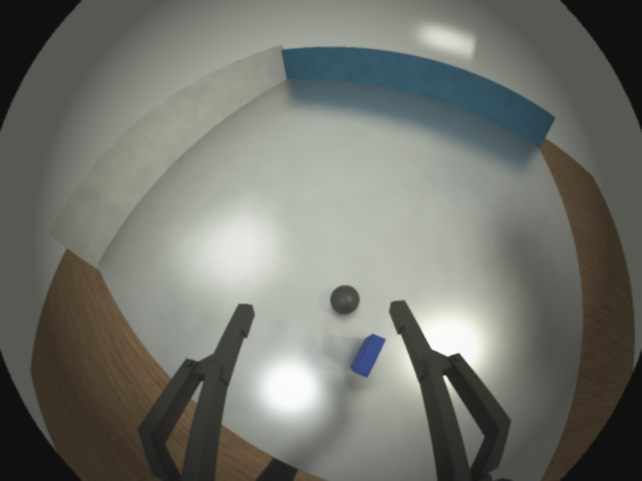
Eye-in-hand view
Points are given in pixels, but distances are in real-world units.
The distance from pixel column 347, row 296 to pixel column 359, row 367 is 0.094 metres.
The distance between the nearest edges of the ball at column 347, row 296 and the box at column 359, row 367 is 0.038 metres.
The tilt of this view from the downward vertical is 31°.
